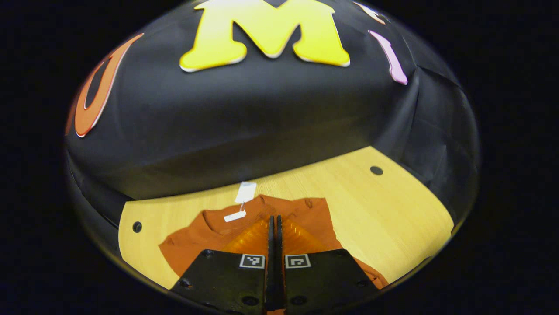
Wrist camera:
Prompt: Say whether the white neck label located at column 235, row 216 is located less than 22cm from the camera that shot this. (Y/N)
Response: N

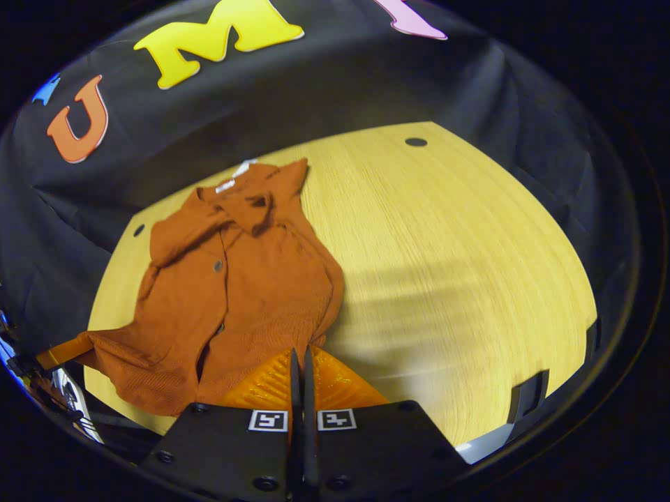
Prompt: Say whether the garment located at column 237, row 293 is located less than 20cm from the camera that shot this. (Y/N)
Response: N

